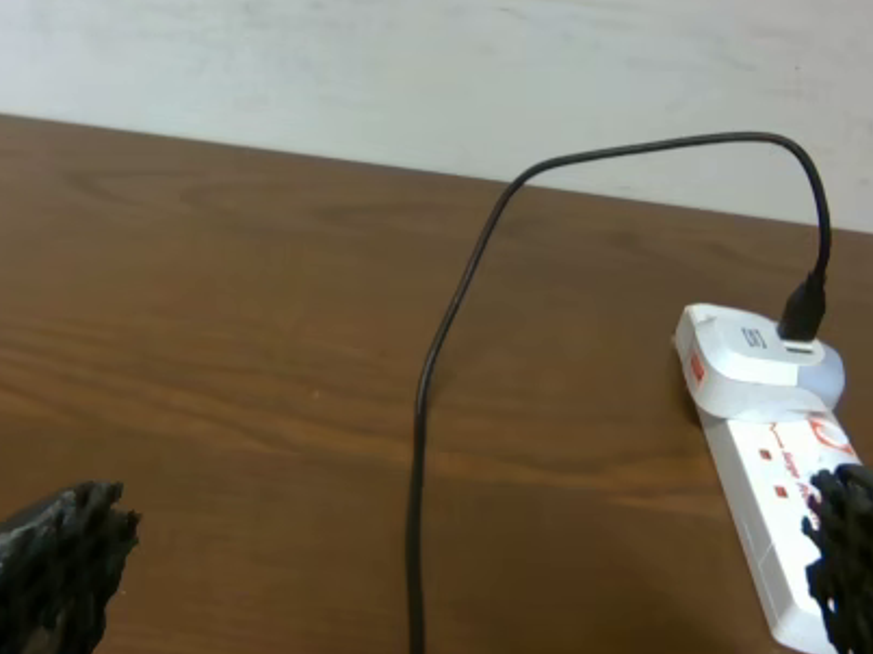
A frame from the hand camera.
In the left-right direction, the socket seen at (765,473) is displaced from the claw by 13.7 centimeters right.
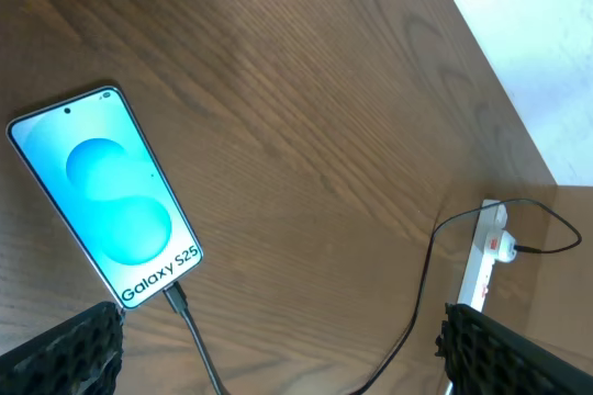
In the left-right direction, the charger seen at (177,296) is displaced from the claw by 8.2 centimeters left.
